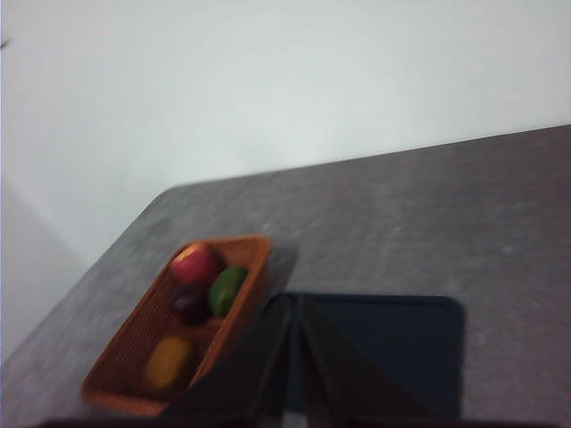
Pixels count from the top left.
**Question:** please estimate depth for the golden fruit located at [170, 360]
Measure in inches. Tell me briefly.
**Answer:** Looks like 20.3 in.

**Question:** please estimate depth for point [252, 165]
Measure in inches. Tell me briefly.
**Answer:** Looks like 37.5 in.

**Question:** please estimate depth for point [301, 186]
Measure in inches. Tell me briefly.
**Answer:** Looks like 32.7 in.

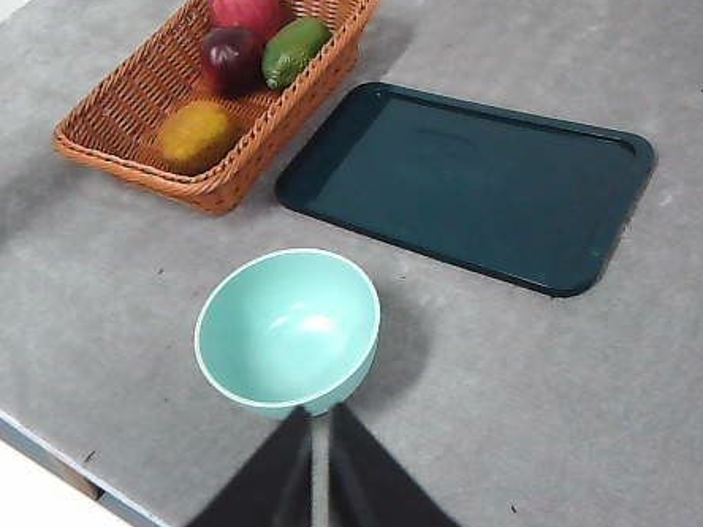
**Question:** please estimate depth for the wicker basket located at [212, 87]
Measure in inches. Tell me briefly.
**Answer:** Looks like 26.6 in.

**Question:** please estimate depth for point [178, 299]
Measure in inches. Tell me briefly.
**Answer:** Looks like 21.6 in.

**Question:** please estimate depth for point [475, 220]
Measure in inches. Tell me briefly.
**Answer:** Looks like 21.4 in.

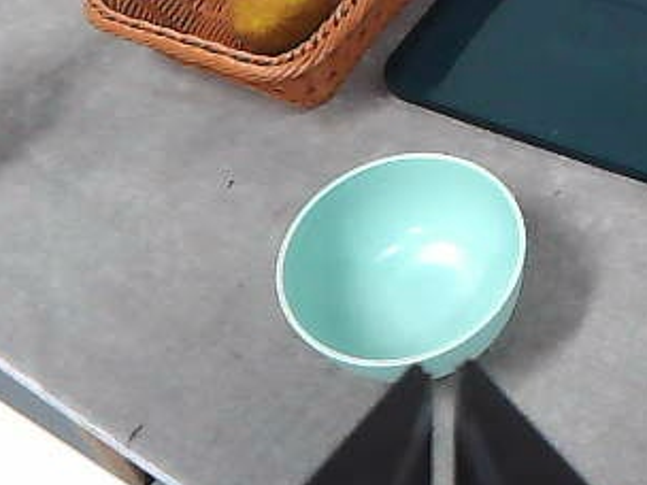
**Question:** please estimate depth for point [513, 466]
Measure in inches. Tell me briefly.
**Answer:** Looks like 3.7 in.

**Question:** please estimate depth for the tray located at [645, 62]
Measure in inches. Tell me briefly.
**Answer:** Looks like 21.3 in.

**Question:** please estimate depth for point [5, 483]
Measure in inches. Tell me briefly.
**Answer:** Looks like 20.2 in.

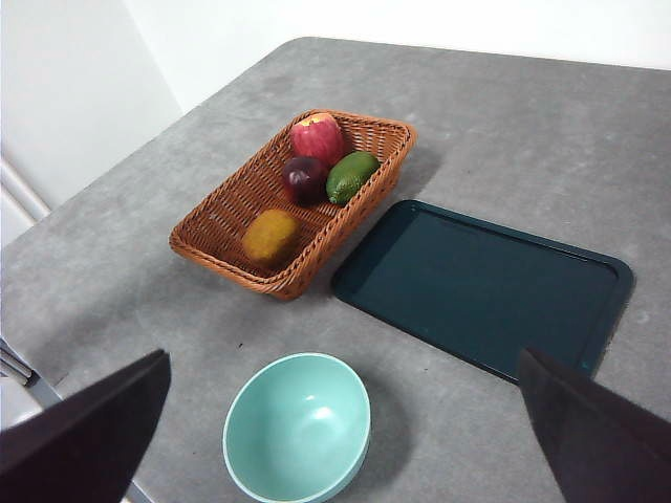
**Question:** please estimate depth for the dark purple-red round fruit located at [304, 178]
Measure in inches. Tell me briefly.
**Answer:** Looks like 22.7 in.

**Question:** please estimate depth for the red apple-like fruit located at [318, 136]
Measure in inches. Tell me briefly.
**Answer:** Looks like 24.0 in.

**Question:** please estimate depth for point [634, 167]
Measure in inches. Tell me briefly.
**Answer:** Looks like 21.4 in.

